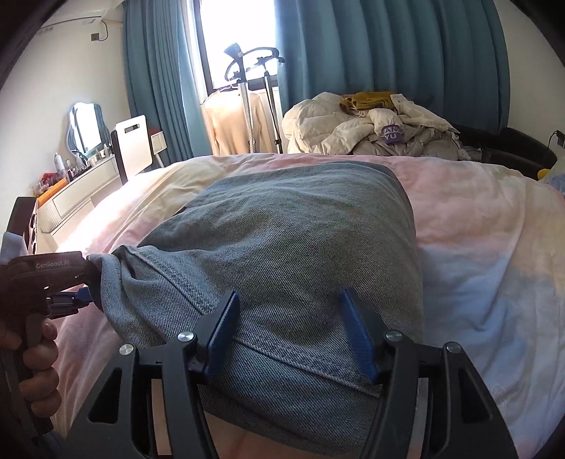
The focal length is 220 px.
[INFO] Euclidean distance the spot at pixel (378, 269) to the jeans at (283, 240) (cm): 6.6
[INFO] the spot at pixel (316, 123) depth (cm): 89.1
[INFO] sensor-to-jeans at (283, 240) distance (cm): 14.1
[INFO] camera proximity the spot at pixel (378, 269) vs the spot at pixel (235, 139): spot at pixel (378, 269)
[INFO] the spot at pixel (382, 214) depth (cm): 16.4
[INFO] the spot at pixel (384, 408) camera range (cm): 4.3
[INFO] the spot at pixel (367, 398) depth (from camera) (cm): 7.4
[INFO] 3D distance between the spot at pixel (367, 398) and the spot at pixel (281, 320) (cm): 6.0
